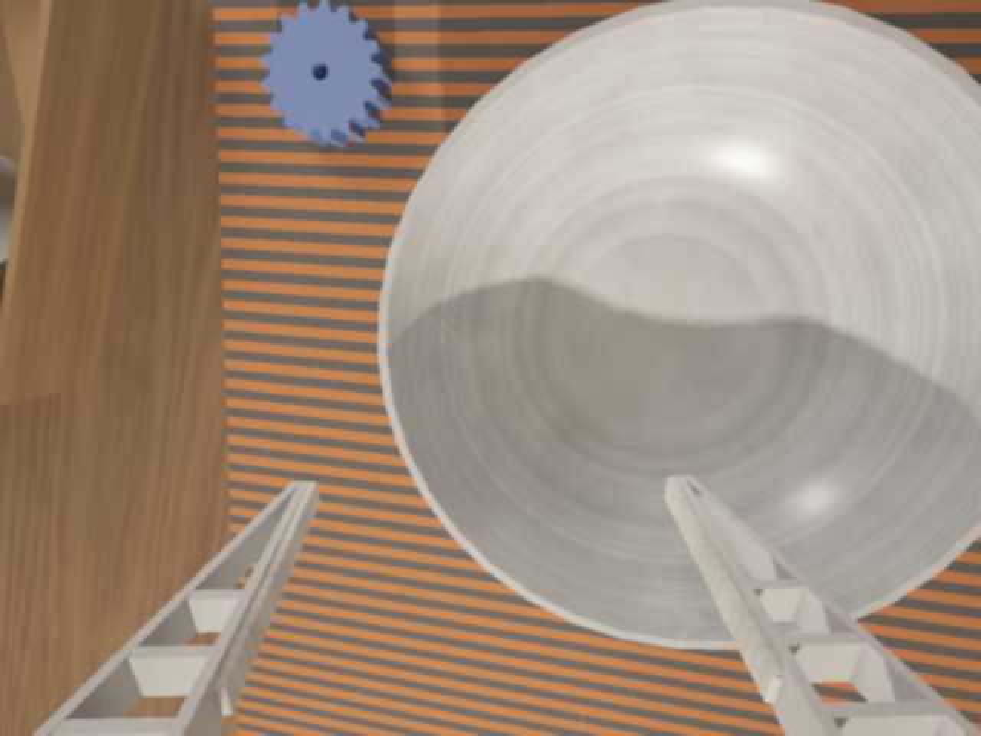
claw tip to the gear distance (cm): 18
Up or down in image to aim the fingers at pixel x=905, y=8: up
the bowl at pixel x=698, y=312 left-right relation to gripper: right
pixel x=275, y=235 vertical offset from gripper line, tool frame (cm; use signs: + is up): +2
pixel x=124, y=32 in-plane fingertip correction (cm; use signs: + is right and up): [-15, +10]
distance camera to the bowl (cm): 21
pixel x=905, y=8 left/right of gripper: right
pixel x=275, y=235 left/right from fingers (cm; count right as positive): -9
